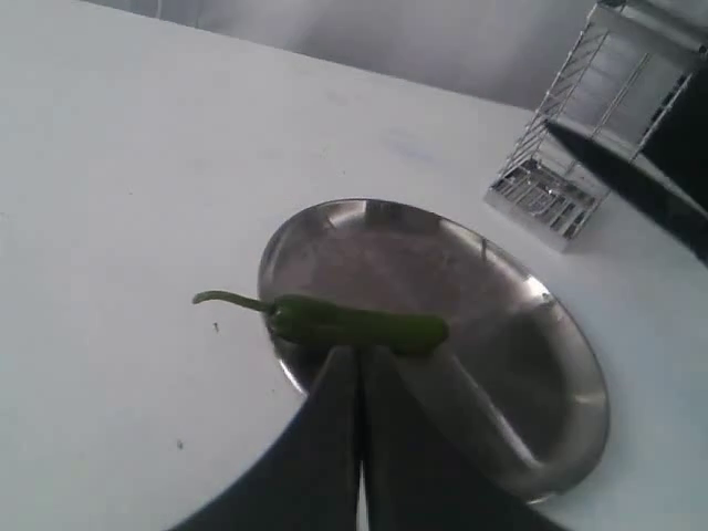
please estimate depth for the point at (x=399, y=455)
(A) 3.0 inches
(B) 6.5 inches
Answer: (A)
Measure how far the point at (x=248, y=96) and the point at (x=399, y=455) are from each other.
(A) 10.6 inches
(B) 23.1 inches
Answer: (B)
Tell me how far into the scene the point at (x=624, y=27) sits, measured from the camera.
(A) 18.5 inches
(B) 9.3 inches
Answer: (A)
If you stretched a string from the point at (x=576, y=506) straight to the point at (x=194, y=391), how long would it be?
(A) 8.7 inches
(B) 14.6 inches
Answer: (A)
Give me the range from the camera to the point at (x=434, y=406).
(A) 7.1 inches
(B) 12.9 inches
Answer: (B)
